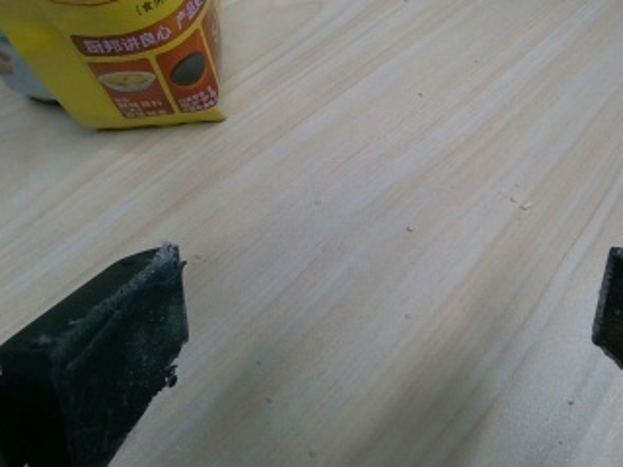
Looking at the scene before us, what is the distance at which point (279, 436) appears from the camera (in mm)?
112

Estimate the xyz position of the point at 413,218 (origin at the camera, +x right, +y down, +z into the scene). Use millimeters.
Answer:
(35, -5, 143)

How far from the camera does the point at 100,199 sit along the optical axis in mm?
147

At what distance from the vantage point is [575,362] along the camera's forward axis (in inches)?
4.68

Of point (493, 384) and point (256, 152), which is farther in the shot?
point (256, 152)

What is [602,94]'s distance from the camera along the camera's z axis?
0.174 metres

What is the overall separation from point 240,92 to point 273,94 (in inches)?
0.51

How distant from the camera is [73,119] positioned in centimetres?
16.4

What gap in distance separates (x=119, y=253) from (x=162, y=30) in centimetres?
6.7

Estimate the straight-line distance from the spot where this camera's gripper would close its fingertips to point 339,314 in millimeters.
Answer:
26

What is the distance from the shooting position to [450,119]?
0.544ft

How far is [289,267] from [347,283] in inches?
0.75

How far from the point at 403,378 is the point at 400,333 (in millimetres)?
13

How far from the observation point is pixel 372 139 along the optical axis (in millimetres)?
160

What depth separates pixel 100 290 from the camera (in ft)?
0.228

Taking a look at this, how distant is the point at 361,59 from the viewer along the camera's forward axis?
0.597 feet

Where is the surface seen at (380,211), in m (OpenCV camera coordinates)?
(0.024, -0.008, 0.145)

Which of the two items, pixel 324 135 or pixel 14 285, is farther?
pixel 324 135

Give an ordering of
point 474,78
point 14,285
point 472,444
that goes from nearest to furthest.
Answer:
point 472,444 < point 14,285 < point 474,78

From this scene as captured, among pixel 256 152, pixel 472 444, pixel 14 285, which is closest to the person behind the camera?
pixel 472 444

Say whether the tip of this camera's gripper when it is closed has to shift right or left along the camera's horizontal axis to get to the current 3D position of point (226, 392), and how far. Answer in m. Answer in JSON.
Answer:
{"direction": "left", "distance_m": 0.043}

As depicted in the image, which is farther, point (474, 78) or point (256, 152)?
point (474, 78)

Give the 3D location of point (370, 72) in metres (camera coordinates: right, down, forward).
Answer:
(0.025, -0.068, 0.178)

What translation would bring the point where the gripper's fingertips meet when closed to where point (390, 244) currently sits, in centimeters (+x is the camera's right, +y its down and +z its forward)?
(0.6, -0.4, 2.7)

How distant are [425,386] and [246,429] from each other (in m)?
0.050

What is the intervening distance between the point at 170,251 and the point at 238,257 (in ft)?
0.177

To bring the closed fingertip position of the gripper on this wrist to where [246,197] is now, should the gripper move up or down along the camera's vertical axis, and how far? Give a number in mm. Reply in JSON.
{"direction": "up", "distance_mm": 20}
